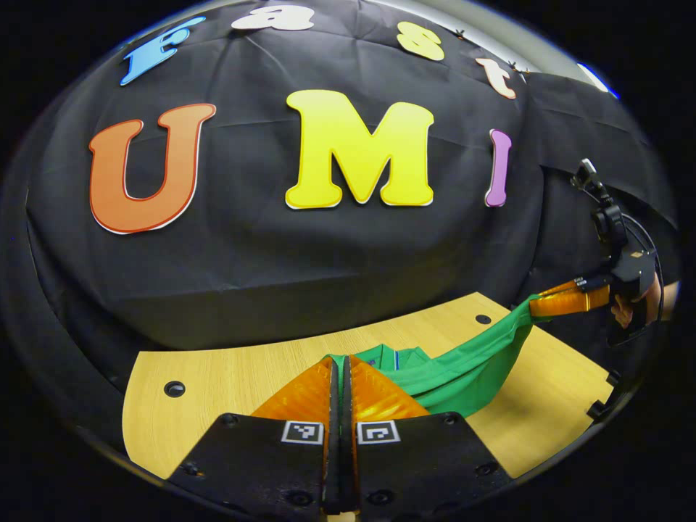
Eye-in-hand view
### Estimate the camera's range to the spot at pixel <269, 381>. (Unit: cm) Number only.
37

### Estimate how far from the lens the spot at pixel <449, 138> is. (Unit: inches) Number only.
19

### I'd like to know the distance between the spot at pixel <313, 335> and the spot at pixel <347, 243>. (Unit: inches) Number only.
10

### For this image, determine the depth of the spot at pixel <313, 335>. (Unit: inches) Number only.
21

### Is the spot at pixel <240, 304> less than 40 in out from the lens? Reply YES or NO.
YES

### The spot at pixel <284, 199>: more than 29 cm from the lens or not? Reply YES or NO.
YES

